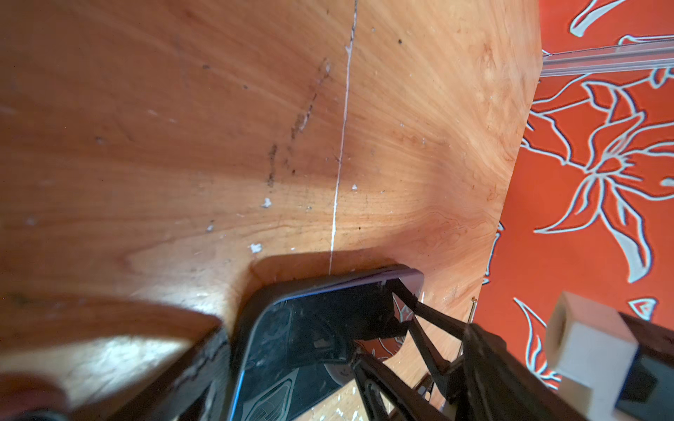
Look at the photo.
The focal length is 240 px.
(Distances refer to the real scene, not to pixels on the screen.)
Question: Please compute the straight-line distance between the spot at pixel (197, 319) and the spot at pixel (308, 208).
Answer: 5.9 centimeters

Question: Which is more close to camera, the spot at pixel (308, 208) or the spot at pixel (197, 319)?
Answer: the spot at pixel (197, 319)

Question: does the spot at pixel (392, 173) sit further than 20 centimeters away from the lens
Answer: no

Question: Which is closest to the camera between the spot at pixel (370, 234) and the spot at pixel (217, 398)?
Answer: the spot at pixel (217, 398)

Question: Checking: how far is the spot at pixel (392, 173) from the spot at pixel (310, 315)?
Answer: 9.9 centimeters

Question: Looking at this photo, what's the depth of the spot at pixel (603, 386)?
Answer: 9.8 centimeters

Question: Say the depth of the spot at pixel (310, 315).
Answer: 11.8 centimeters

